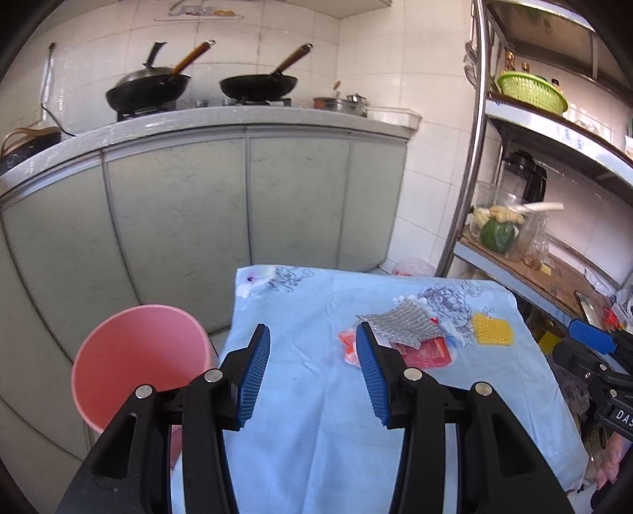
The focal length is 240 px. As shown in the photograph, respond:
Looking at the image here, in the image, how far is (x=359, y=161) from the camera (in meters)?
0.86

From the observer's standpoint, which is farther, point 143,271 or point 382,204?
point 382,204

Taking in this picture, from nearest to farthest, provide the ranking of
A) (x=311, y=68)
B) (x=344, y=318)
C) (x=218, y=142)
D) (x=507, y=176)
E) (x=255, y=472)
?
(x=255, y=472) < (x=344, y=318) < (x=218, y=142) < (x=507, y=176) < (x=311, y=68)

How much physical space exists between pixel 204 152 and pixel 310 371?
22.28 inches

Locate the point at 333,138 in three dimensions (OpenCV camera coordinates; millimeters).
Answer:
(63, -439, 742)

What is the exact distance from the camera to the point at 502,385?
242 mm

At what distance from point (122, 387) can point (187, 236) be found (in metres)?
0.45

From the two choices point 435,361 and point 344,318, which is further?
point 344,318

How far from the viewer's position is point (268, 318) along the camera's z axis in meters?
0.34

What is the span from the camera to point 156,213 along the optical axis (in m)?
0.52

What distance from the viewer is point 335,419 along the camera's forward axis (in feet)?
0.72

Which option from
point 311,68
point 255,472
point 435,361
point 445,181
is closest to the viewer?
point 255,472

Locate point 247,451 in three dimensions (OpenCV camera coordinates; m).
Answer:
(-0.064, 0.174, 0.179)

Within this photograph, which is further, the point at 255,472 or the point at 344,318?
the point at 344,318

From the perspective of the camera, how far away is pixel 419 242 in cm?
111.7

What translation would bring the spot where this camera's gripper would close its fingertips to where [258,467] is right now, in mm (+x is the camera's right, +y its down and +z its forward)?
(-53, 149, 36)

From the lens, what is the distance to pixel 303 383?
0.843ft

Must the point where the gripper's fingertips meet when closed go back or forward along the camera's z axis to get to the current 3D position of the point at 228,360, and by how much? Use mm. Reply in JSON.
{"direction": "back", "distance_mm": 42}

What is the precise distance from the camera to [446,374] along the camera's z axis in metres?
0.27

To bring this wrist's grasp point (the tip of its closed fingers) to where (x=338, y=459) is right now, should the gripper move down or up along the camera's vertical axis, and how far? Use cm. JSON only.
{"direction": "down", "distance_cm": 14.7}

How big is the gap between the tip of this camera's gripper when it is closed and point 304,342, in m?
0.19

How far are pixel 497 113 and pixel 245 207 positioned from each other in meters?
0.73

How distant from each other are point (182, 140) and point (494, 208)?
31.10 inches

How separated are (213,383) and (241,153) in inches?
25.65

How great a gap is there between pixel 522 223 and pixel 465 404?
24.99 inches

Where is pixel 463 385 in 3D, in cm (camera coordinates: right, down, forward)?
(19.5, 15.4, 25.3)

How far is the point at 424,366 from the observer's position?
0.919 feet
